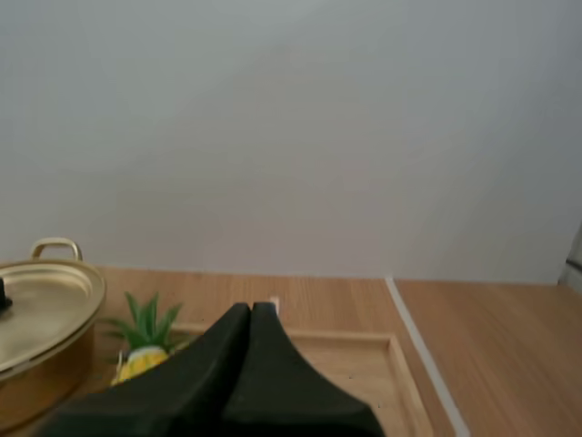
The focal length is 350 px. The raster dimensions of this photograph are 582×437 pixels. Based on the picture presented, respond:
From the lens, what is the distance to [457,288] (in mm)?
510

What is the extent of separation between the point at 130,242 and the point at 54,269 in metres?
0.142

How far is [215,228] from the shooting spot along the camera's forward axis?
492 millimetres

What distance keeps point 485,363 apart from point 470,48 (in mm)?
353

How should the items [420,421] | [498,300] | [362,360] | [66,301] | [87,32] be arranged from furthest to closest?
[498,300], [87,32], [362,360], [66,301], [420,421]

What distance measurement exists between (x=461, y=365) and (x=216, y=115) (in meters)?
0.396

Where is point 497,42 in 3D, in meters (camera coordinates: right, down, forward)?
(0.236, -0.207, 0.401)

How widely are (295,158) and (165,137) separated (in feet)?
0.541

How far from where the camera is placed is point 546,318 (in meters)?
0.453

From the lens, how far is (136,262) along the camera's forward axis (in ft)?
1.681

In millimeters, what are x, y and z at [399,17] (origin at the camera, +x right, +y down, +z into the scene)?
(119, -228, 390)

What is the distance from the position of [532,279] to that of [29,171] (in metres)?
0.729

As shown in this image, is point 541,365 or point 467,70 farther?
point 467,70

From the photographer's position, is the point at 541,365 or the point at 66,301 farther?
the point at 541,365

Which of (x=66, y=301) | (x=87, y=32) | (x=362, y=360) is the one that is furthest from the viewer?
(x=87, y=32)

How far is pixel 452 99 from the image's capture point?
42.6 cm

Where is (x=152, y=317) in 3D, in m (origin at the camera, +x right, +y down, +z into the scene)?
(-0.124, 0.083, 0.308)

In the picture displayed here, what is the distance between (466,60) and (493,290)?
1.042 ft

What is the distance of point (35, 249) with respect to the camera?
38.2cm

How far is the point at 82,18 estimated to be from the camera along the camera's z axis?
386 millimetres

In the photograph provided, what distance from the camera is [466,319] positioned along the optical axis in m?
0.442

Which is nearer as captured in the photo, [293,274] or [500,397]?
[500,397]

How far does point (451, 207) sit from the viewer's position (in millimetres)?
482
